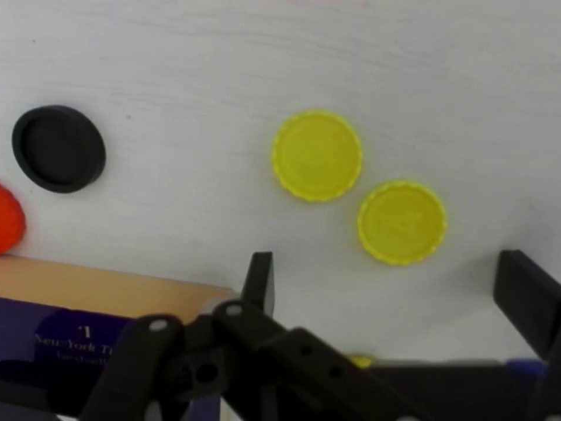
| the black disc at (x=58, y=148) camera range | 16 centimetres |
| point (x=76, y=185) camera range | 16 centimetres |
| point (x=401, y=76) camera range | 14 centimetres |
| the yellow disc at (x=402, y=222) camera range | 15 centimetres |
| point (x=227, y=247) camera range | 17 centimetres |
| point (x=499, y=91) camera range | 13 centimetres |
